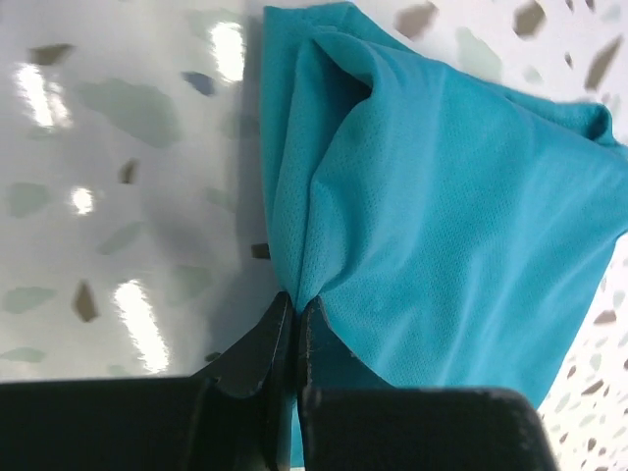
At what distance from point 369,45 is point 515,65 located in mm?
93

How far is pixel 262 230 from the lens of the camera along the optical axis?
0.548 feet

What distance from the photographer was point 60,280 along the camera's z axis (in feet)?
0.472

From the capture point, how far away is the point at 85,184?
13.7 centimetres

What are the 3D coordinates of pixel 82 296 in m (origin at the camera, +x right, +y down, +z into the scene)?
(-0.093, 0.023, 0.149)

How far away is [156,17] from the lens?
5.04 inches

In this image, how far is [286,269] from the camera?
0.138 metres

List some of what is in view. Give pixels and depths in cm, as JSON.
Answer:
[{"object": "folded teal cloth t-shirt", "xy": [441, 226], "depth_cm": 18.3}]

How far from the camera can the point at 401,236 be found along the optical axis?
0.168 m

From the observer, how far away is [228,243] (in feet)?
0.536

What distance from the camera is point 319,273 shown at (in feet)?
0.458

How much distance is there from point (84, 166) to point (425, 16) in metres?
0.148

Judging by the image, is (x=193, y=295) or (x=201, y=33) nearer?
(x=201, y=33)

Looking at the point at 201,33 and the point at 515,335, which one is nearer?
the point at 201,33

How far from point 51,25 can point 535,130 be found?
0.201 m

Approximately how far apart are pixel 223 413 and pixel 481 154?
17.2cm

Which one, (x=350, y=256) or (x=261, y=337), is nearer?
(x=261, y=337)

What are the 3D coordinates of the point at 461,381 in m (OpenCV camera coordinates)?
(0.084, 0.085, 0.227)
